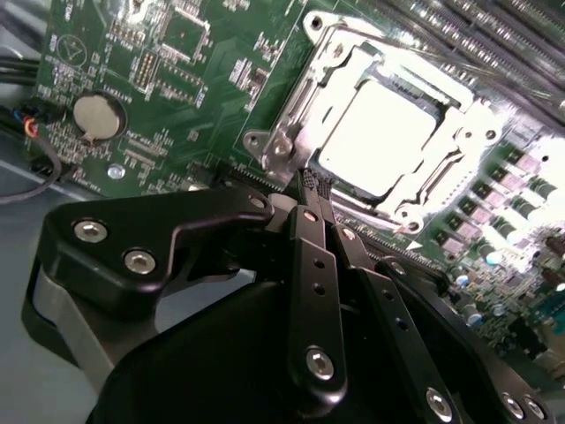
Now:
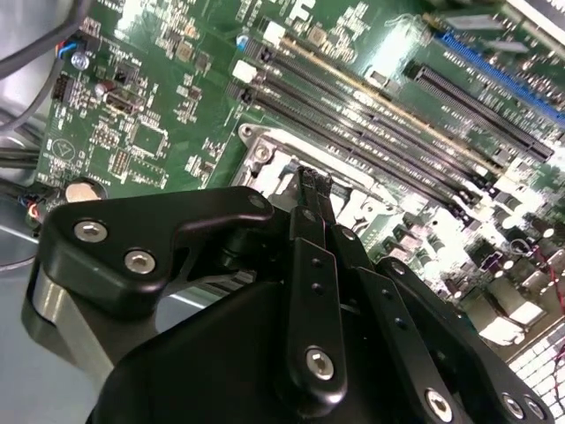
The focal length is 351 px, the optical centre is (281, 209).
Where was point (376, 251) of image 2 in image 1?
[464, 199]
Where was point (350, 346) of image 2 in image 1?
on the gripper
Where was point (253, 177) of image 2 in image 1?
[321, 86]
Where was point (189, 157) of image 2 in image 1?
[236, 62]
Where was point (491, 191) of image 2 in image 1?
out of view
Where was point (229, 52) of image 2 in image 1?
out of view
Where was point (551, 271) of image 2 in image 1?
out of view
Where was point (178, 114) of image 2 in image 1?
out of view
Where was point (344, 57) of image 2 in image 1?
out of view
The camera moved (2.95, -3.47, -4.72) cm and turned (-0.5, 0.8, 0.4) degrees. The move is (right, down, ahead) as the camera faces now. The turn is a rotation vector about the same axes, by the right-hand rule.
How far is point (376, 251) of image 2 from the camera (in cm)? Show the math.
In image 1: (464, 199)
Lens distortion: small
Without the rotation = (464, 199) rotated by (0.5, -0.8, -0.4) degrees = (458, 195)
Parallax in x = 458 − 376 = 82 px
Pixels from centre = 458 − 281 = 177 px
Depth = (focal length × move right − pixels from centre × move ahead) ÷ parallax = (351 × 2.95 − 177 × (-4.72)) ÷ 82 = (1035.45 − (-835.44)) ÷ 82 = 1870.89 ÷ 82 = 22.8 cm
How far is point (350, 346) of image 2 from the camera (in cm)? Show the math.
In image 1: it moves with the camera, so can't triangulate
Depth by eye ≈ 8.2 cm
